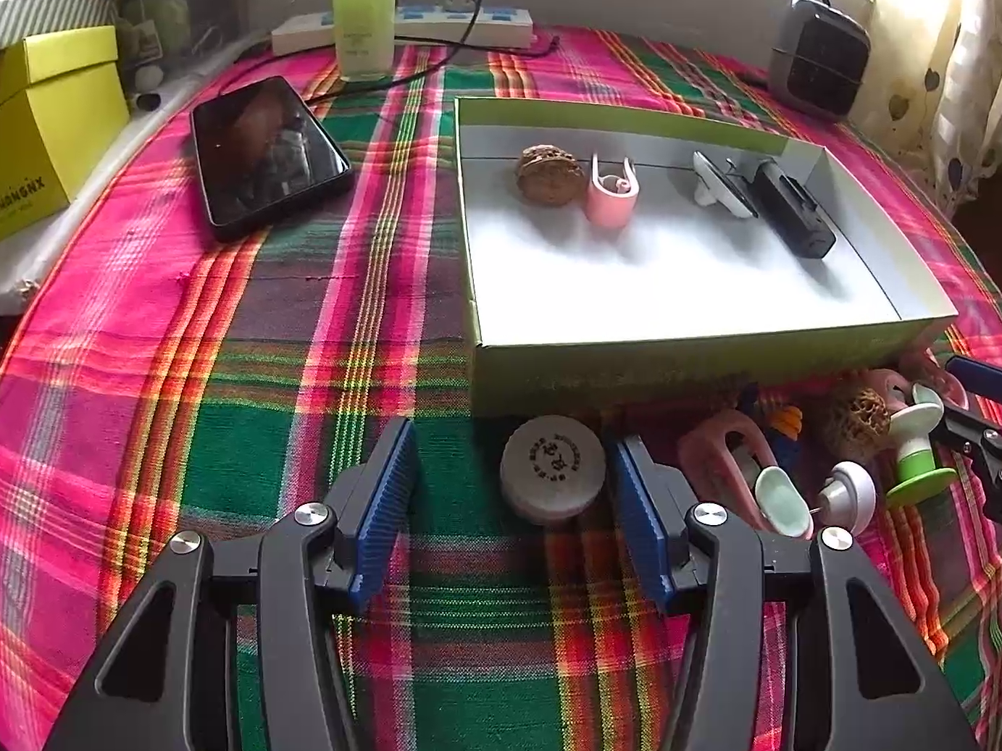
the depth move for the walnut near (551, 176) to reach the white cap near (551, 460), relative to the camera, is closer
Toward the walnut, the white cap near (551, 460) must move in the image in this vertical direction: up.
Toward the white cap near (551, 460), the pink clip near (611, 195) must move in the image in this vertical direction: down.
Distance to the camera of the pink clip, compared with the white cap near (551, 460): farther.
